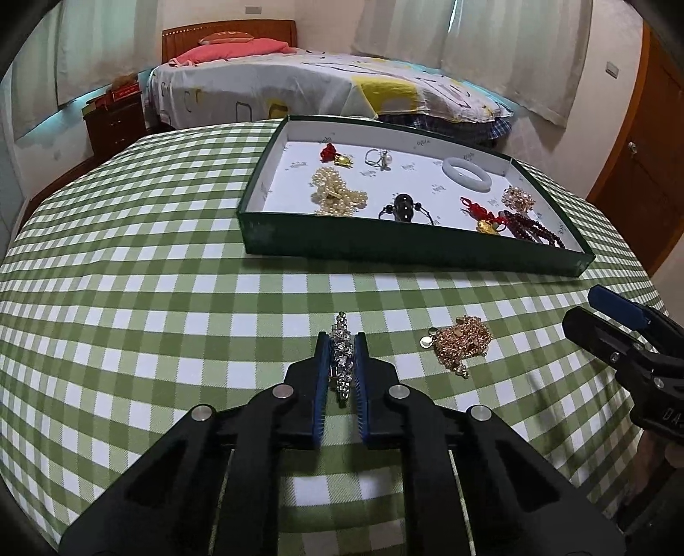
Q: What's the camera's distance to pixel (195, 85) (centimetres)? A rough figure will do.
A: About 76 centimeters.
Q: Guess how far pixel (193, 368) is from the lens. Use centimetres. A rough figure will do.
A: Depth: 11 centimeters.
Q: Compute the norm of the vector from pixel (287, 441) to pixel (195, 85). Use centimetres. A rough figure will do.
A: Just about 126 centimeters.
